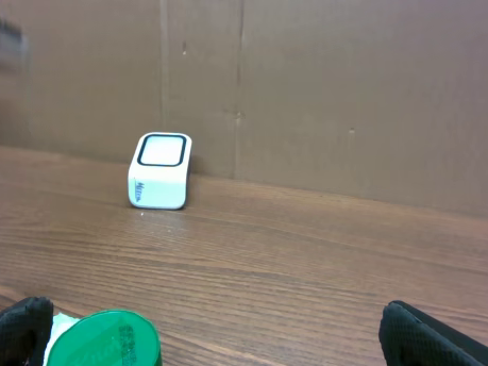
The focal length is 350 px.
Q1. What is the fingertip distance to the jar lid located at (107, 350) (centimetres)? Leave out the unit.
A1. 14.4

